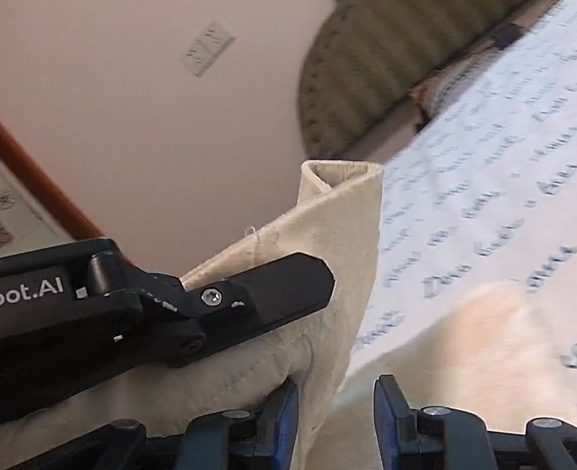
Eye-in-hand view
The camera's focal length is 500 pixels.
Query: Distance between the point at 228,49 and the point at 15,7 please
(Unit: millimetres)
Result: 844
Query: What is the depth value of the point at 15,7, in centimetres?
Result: 148.3
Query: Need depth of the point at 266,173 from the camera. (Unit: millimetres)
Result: 1532
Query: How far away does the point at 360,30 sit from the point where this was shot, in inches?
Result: 50.8
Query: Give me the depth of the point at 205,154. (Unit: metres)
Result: 1.548
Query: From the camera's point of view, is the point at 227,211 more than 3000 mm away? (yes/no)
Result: No
